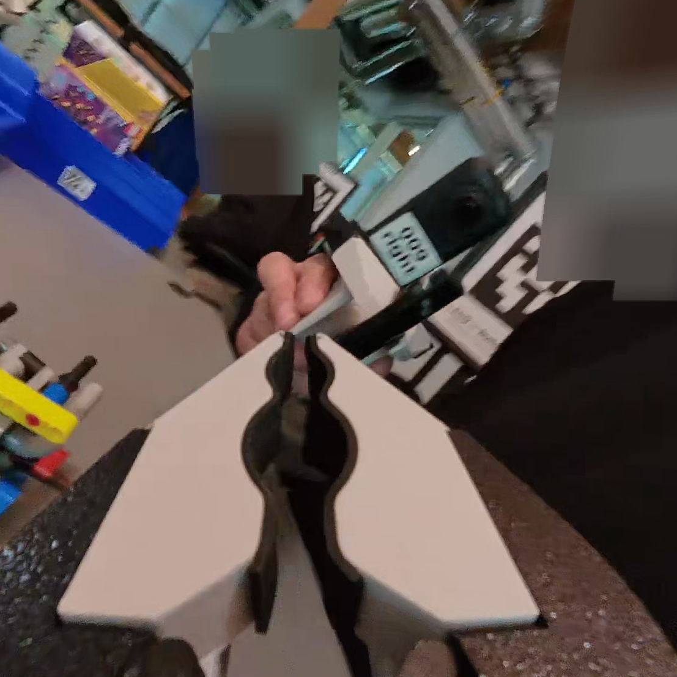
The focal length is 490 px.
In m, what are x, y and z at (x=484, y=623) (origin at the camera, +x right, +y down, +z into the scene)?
(0.019, 0.037, 0.062)

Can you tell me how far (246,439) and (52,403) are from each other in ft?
0.308

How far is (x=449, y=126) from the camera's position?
4.263 metres

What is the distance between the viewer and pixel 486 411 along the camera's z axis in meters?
0.356

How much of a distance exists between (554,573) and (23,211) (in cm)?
54.5

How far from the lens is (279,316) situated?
0.862 feet

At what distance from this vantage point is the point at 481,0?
150.40 inches

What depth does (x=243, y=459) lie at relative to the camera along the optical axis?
0.283ft

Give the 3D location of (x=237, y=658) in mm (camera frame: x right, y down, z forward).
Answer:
(-44, 139, 195)

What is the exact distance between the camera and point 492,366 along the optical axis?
402 mm

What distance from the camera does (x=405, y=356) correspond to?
1.172 feet

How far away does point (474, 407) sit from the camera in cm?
37.0

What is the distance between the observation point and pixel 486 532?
0.247 feet

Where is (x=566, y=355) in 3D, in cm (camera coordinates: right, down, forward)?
(15.2, 1.5, 34.4)
